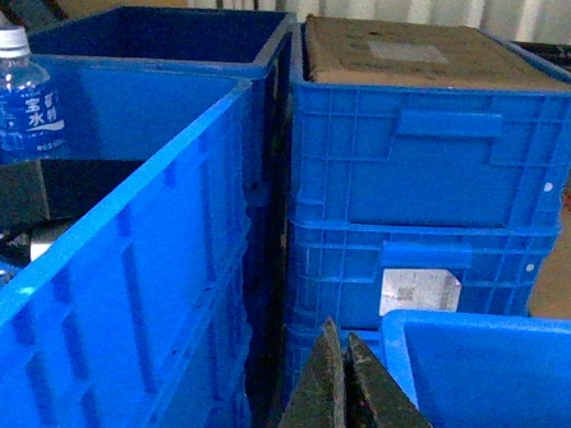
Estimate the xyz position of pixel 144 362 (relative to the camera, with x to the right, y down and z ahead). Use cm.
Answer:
(-9.2, 9.8, 33.9)

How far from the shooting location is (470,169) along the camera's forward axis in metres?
0.556

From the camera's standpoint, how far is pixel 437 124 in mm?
520

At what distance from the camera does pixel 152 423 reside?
1.182 ft

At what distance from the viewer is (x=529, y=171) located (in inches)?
22.01

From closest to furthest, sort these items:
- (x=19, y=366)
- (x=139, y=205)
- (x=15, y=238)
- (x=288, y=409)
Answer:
(x=288, y=409) < (x=19, y=366) < (x=139, y=205) < (x=15, y=238)

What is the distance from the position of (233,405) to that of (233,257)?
0.210 m

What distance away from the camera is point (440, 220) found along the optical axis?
58.3 centimetres

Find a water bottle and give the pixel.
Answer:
[23, 92]

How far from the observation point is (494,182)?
0.564 metres

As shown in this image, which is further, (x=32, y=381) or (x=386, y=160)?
(x=386, y=160)

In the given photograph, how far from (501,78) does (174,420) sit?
0.491 m

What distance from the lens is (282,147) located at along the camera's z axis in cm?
71.7

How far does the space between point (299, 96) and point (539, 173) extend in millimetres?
274

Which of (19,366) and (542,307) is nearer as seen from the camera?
(19,366)

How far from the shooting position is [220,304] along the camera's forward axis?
1.707 feet

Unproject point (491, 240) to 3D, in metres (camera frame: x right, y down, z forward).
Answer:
(0.236, 0.031, 0.589)

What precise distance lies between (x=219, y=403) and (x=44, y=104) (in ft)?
1.146
